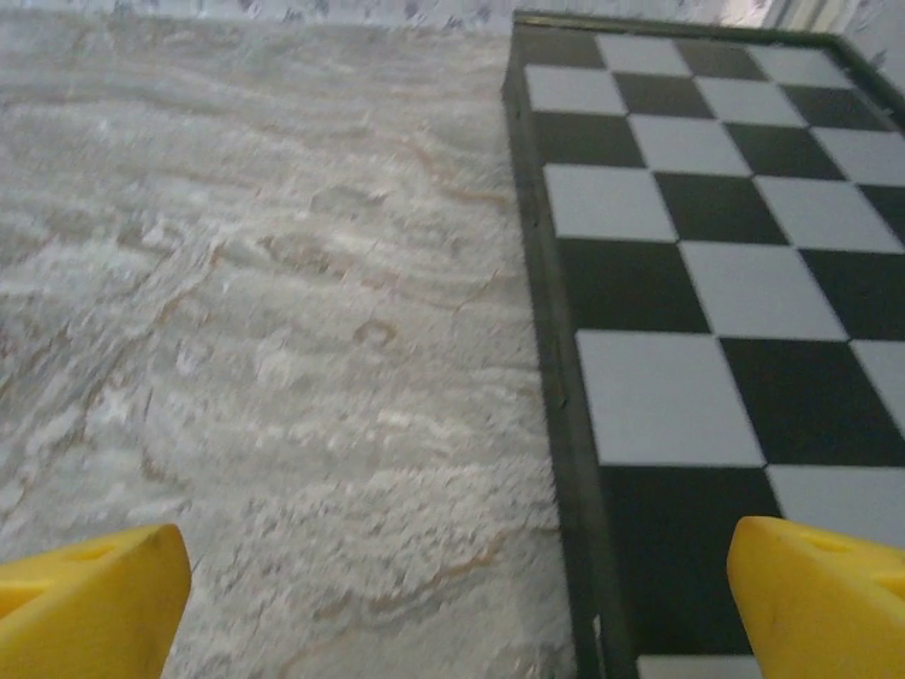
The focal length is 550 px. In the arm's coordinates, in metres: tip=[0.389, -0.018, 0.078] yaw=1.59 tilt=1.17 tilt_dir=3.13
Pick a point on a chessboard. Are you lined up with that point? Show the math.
Chessboard: pixel (711, 173)
Spot straight below the gripper: (445, 640)
Error right in the picture ~ 0.098 m
Error up in the picture ~ 0.148 m
Picture right, in the arm's axes = (cos(yaw), sin(yaw)) = (cos(1.59), sin(1.59)) = (-0.019, 1.000)
Picture up, in the arm's axes = (-sin(yaw), cos(yaw)) = (-1.000, -0.019)
Move = error right * picture right + error up * picture up = 0.098 * (-0.019, 1.000) + 0.148 * (-1.000, -0.019) = (-0.150, 0.095) m
Target = tip + move = (0.389, -0.018) + (-0.150, 0.095) = (0.239, 0.077) m
Distance to move = sqrt((-0.150)**2 + 0.095**2) = 0.178 m
Lined up (within 0.02 m)? 0.178 >= 0.02, so no
